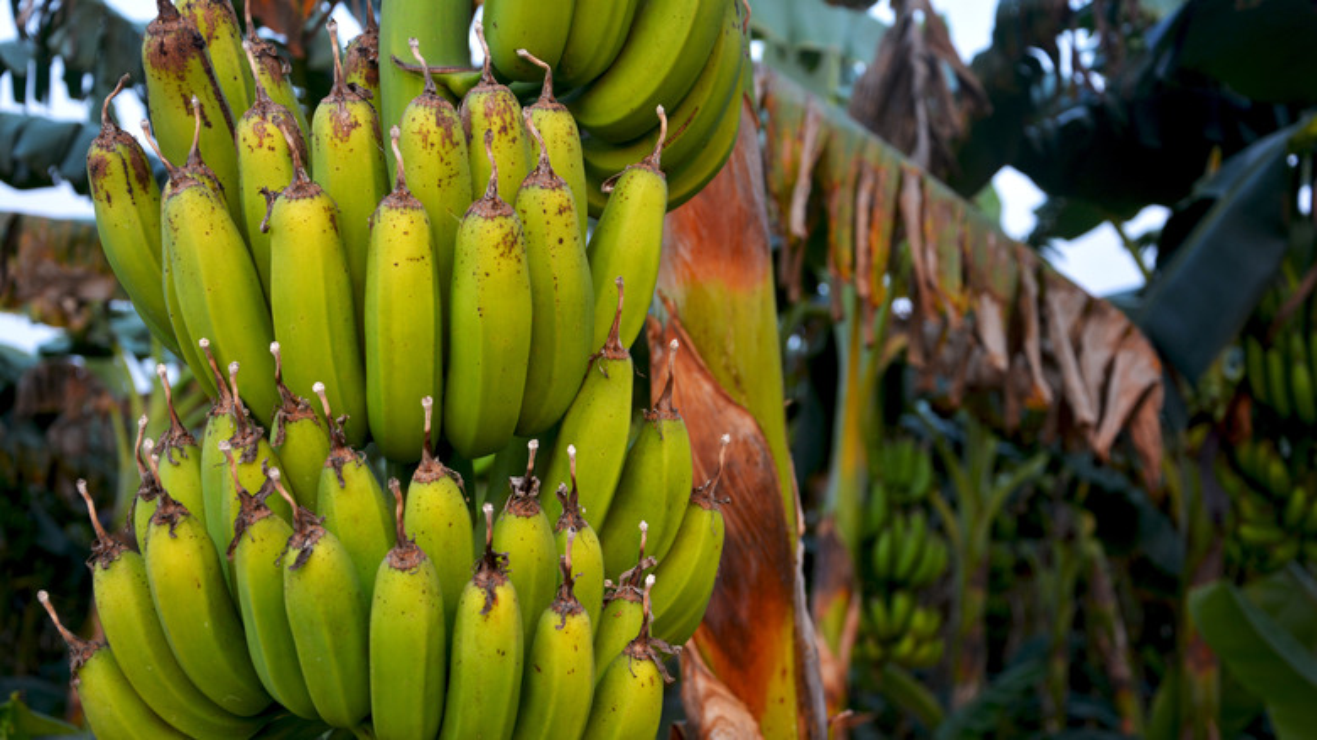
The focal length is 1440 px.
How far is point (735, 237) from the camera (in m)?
0.914
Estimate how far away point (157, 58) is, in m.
0.757
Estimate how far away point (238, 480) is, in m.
0.709
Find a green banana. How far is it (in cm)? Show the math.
Pixel: (402, 320)
Edge pixels: (399, 130), (402, 462)
Span in pixels = √((402 − 399)² + (462 − 130)²) = 332 px
Real span ≈ 16.5 cm
Distance = focal length × real span ÷ span in pixels = 1440 × 16.5 ÷ 332 = 71.6 cm
